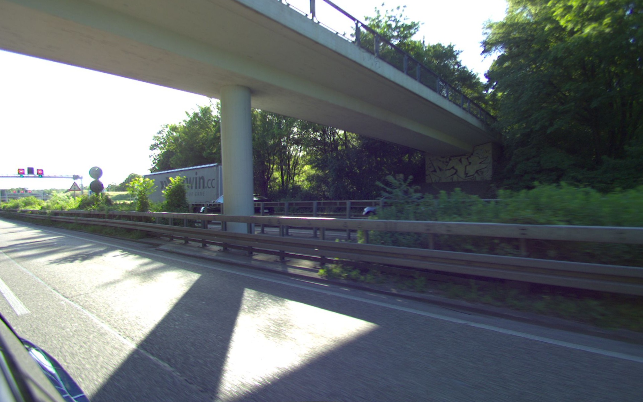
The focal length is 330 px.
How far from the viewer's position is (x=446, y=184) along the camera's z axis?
87.8ft

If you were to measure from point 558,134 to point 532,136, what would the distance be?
1.88 metres

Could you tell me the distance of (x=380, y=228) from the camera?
19.6 ft

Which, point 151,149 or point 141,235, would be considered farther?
point 151,149

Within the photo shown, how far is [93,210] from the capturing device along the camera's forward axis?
19452mm

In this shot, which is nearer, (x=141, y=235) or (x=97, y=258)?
(x=97, y=258)

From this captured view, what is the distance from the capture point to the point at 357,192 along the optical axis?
27490 mm

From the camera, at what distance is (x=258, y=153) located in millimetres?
37336

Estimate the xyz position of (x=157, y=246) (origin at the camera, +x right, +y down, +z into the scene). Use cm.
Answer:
(-577, 166, 1217)

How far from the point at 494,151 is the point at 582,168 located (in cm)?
775

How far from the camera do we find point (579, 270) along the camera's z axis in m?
4.00

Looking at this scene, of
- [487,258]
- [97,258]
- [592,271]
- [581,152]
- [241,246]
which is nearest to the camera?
[592,271]

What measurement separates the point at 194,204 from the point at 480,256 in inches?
546

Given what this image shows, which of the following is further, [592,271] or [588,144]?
[588,144]

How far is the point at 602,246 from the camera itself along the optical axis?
14.3ft

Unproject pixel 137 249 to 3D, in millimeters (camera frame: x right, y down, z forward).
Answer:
(-6214, 1651, 11570)

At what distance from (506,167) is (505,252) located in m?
19.5

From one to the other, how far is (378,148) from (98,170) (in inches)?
747

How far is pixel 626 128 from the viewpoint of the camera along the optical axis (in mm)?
24732

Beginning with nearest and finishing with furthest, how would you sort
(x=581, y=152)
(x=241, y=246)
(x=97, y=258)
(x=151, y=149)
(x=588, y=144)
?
(x=241, y=246), (x=97, y=258), (x=581, y=152), (x=588, y=144), (x=151, y=149)

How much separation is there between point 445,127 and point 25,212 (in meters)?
43.1

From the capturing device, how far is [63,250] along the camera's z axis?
11.5m

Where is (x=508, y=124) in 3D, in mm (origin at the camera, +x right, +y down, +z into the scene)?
(11453, -4382, 19912)
